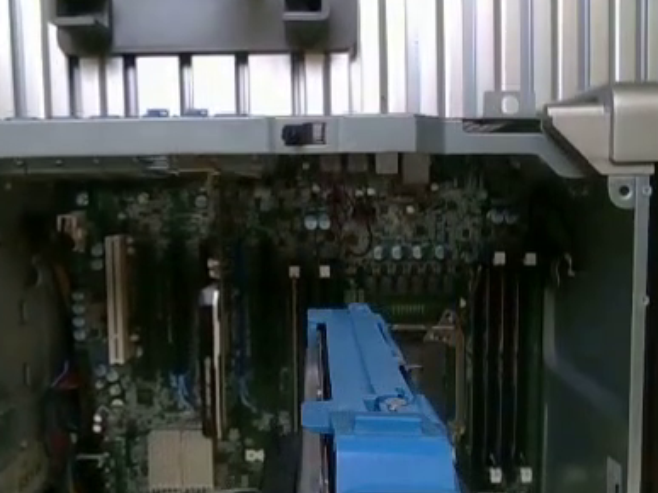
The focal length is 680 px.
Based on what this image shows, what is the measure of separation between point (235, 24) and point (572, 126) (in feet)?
0.812

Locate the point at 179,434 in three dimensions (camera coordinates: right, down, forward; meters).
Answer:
(-0.104, 0.130, 0.460)

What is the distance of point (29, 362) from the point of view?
40.4 centimetres

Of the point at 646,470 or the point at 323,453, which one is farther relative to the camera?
the point at 646,470

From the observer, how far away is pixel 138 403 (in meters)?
0.461

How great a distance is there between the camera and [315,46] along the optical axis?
0.461 metres

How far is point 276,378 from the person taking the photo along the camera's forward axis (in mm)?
462

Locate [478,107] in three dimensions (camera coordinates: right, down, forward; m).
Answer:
(0.102, -0.095, 0.469)

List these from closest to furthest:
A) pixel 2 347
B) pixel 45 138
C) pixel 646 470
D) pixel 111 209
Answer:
pixel 45 138, pixel 646 470, pixel 2 347, pixel 111 209

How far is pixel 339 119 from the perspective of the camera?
0.303 meters

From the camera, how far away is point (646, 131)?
30.8cm

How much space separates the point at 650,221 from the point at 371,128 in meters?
0.139

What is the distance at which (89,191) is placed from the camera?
1.479 ft

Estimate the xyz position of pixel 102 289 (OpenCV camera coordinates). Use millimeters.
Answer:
(-155, 30, 453)

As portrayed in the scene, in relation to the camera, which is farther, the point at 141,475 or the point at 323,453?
the point at 141,475

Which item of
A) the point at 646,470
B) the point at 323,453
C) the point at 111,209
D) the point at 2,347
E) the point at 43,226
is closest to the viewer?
the point at 323,453

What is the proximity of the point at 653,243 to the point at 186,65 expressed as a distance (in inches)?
12.31

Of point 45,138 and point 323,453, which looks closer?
point 323,453

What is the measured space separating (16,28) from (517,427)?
44.3 centimetres

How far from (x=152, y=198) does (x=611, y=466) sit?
0.323 metres

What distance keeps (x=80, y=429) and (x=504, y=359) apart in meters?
0.294

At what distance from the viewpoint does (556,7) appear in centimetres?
46.9

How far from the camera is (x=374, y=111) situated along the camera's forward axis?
1.532 feet
